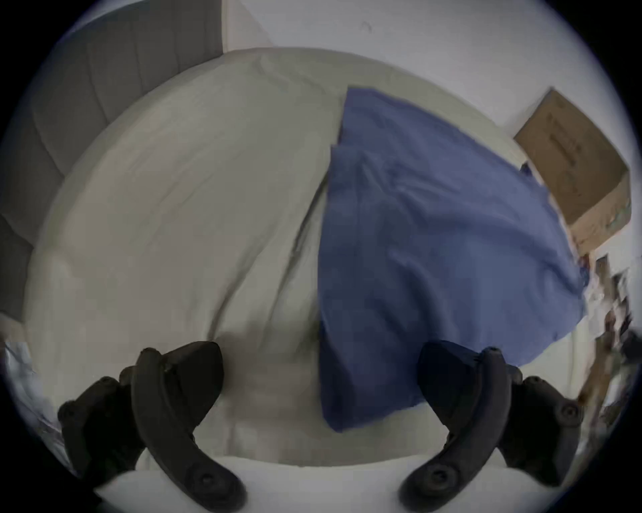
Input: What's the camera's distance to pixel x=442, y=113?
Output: 19.2 centimetres from the camera.
